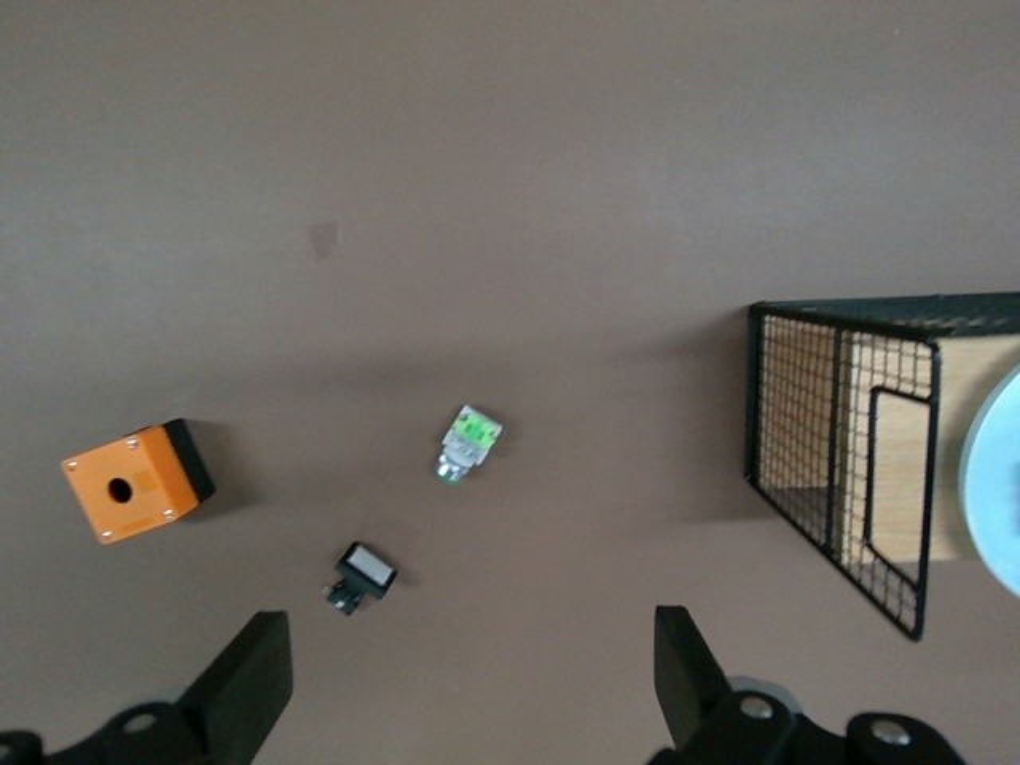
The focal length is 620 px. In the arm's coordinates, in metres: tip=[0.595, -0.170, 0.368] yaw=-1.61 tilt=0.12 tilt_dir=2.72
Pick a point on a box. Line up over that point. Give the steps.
Box: at (137, 478)
Where the gripper would land: (521, 376)
Error right in the picture ~ -0.310 m
Error up in the picture ~ -0.067 m
Picture right, in the arm's axes = (cos(yaw), sin(yaw)) = (cos(-1.61), sin(-1.61)) = (-0.039, -0.999)
Picture up, in the arm's axes = (-sin(yaw), cos(yaw)) = (0.999, -0.039)
Move = error right * picture right + error up * picture up = -0.310 * (-0.039, -0.999) + (-0.067) * (0.999, -0.039) = (-0.055, 0.312) m
Target = tip + move = (0.595, -0.170) + (-0.055, 0.312) = (0.540, 0.142) m
Distance to move = sqrt((-0.055)**2 + 0.312**2) = 0.317 m
Lined up before the move (within 0.02 m)? 0.317 >= 0.02, so no
